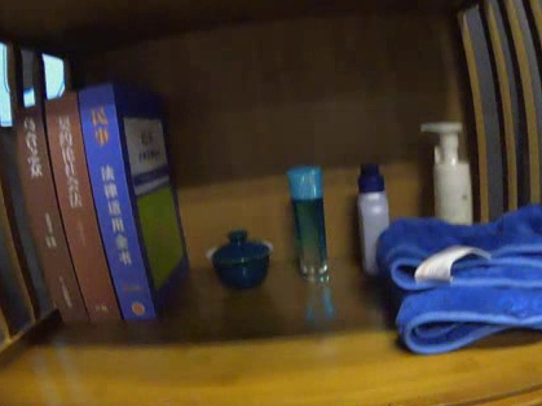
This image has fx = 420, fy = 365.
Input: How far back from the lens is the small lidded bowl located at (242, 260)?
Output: 0.444 meters.
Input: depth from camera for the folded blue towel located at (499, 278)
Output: 0.263 meters.
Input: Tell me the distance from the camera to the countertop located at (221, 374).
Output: 0.283 meters.
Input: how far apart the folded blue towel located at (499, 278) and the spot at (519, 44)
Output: 0.284 meters.
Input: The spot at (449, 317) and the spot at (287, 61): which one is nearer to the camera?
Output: The spot at (449, 317).
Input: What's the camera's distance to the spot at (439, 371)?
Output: 0.244 meters.
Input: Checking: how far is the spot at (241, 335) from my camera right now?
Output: 0.347 meters.
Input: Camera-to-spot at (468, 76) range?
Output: 0.489 meters.
